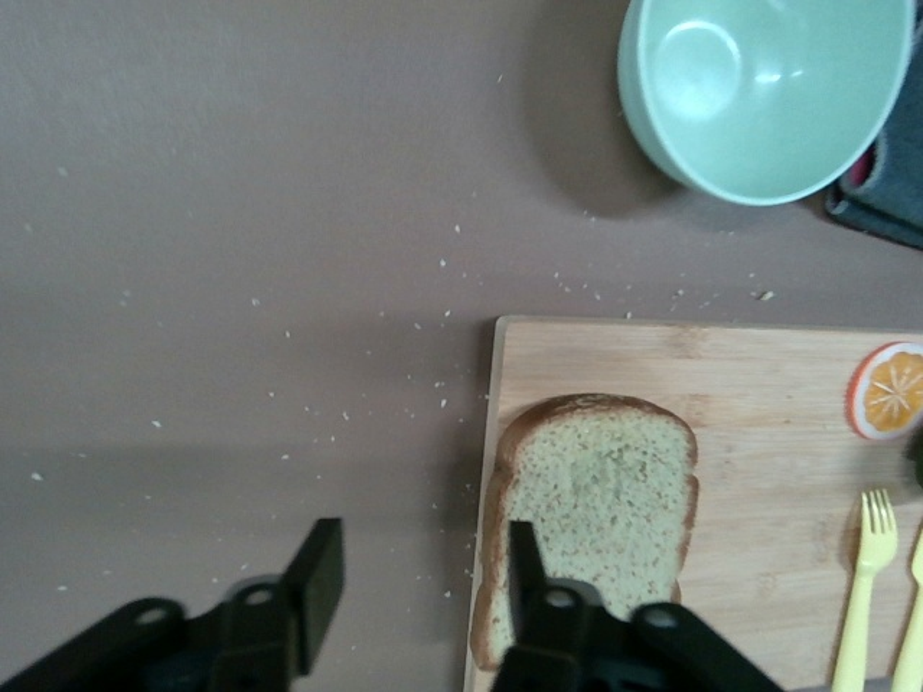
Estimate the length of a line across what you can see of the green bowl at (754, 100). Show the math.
True size ≈ 11.3 cm
Edge pixels: (622, 102), (893, 102)
Size in pixels = 893 − 622 = 271 px
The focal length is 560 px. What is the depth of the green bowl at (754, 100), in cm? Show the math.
Distance from the camera = focal length × true size ÷ size in pixels = 560 × 11.3 ÷ 271 = 23.4 cm
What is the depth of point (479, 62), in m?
0.24
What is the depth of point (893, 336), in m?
0.31
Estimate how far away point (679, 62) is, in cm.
24.9
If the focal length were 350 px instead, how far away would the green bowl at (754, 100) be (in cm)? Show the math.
Distance from the camera = focal length × true size ÷ size in pixels = 350 × 11.3 ÷ 271 = 14.6 cm
